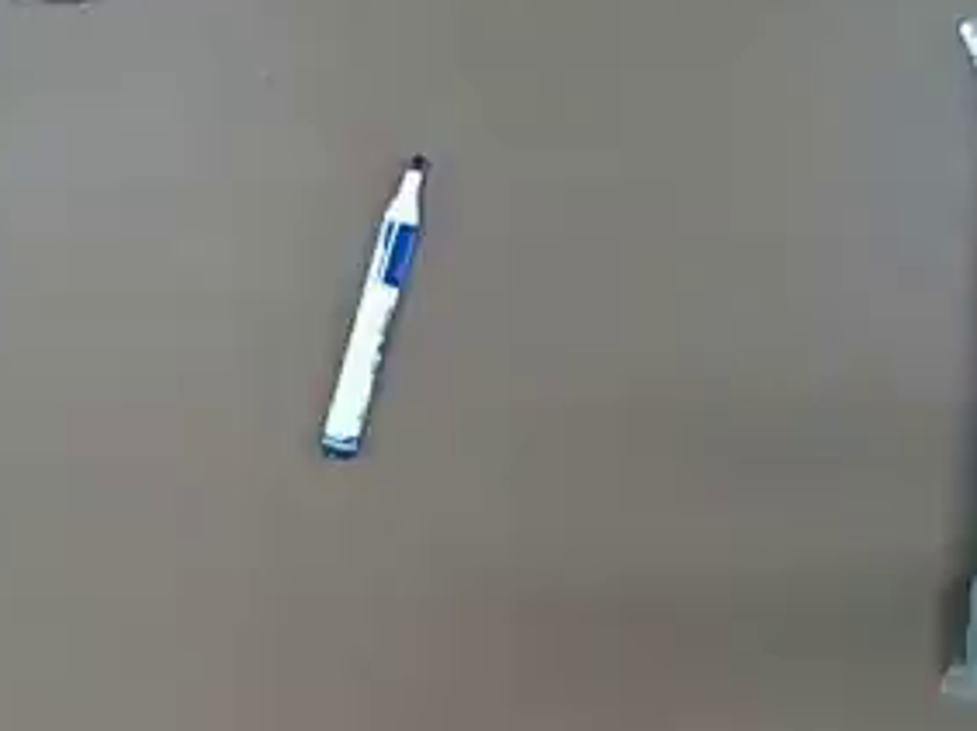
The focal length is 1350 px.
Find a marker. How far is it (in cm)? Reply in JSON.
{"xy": [372, 313], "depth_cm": 59.4}
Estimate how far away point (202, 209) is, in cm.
60.0
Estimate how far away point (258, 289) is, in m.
0.60
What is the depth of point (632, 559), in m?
0.61
